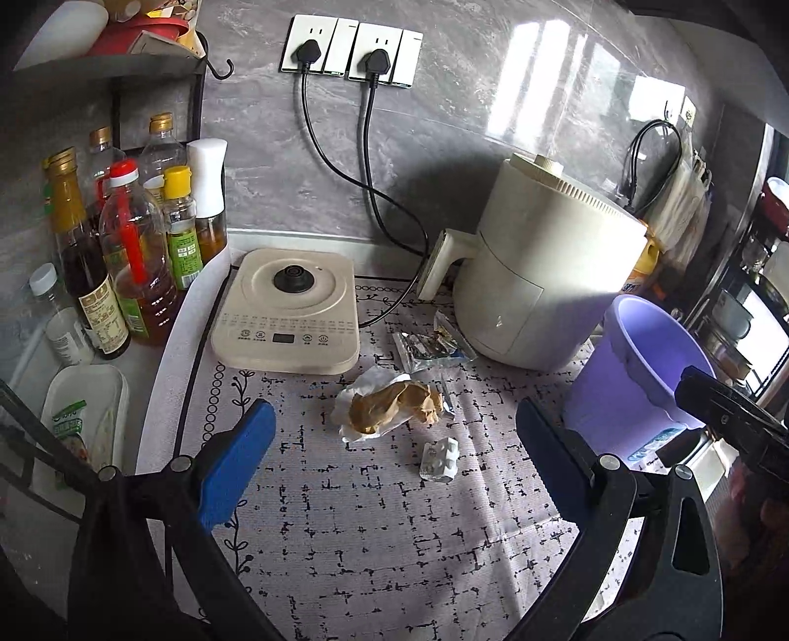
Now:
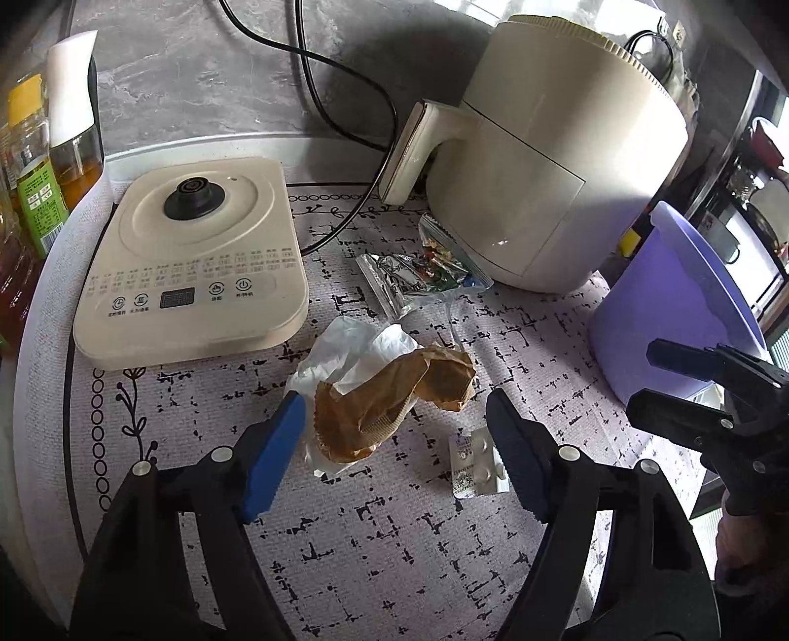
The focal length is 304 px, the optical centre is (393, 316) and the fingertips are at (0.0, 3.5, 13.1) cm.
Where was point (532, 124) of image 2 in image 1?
[509, 249]
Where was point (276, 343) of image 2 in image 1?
[336, 373]
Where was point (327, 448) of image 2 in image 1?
[353, 424]
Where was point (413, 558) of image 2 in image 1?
[385, 505]
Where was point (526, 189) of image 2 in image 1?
[503, 295]
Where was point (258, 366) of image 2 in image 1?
[324, 384]
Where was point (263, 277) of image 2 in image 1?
[334, 337]
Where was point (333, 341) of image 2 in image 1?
[368, 378]
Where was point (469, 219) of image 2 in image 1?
[470, 314]
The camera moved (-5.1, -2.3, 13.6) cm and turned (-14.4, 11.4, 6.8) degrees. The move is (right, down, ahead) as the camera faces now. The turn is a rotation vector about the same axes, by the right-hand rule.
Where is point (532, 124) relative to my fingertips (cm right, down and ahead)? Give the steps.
Same point in image 1: (509, 249)
Lens distortion: too large to triangulate
Depth by eye ~ 17.6 cm
Right of the camera ~ 10.4 cm
Down from the camera ~ -14.3 cm
Offset = (right, down, depth) - fingertips = (10.4, -14.3, 17.6) - (0.0, 3.5, 13.1) = (10.4, -17.8, 4.5) cm
If I closed now, would that point be between the fingertips? no
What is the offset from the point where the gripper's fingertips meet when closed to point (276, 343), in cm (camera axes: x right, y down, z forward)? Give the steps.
Same point in image 1: (336, 373)
Lens distortion: small
Without the rotation = (336, 373) rotated by (14.4, -11.4, -6.8) degrees = (275, 307)
Disparity in y = 307 - 343 = -36 px
Pixels from centre = 307 - 316 = -9 px
Depth = (focal length * move down - pixels from centre * move ahead) / disparity = (304 * (-2.3) - (-9) * 13.6) / (-36) = (-699.2 - (-122.4)) / (-36) = -576.8 / (-36) = 16.0 cm
Right of the camera ~ -6.5 cm
Down from the camera ~ 1.5 cm
Offset = (right, down, depth) - fingertips = (-6.5, 1.5, 16.0) - (0.0, 3.5, 13.1) = (-6.5, -2.0, 2.9) cm
If I closed now, would that point be between the fingertips? no
